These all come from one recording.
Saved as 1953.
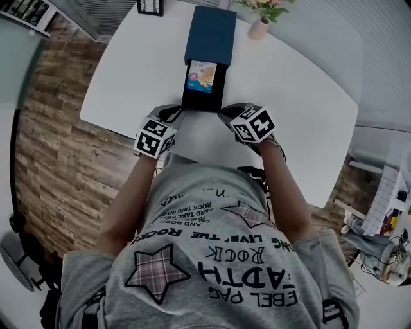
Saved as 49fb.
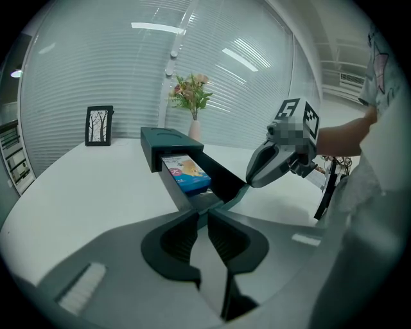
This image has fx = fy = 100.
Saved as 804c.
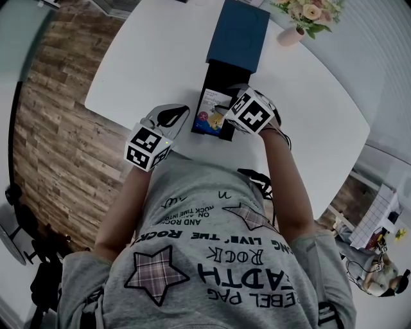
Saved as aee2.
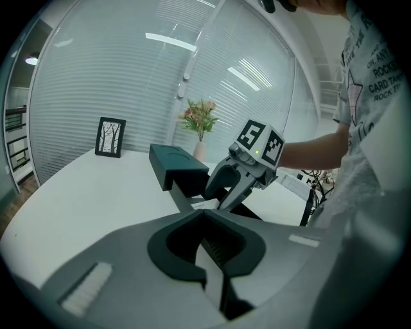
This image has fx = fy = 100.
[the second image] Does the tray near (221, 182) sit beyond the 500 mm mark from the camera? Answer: no
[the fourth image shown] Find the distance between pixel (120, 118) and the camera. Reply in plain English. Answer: From where the picture was taken, pixel (120, 118) is about 372 mm away.
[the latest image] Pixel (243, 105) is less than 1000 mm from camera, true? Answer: yes
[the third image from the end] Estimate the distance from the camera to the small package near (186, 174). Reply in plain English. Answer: The camera is separated from the small package near (186, 174) by 186 mm.
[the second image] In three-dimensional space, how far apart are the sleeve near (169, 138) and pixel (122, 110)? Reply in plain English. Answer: Measured in 3D, the distance from the sleeve near (169, 138) to pixel (122, 110) is 343 mm.
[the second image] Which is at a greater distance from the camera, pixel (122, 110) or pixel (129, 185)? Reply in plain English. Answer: Ranking pixel (122, 110) and pixel (129, 185) by depth, the farther comes out as pixel (122, 110).
